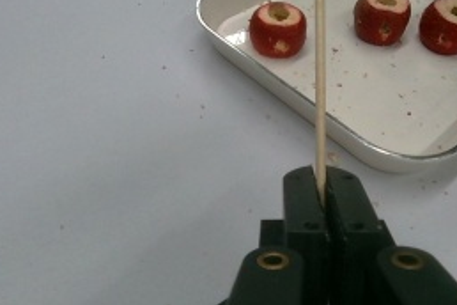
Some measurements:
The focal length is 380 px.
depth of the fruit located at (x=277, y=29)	7.3 in
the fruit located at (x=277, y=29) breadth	1.1 in
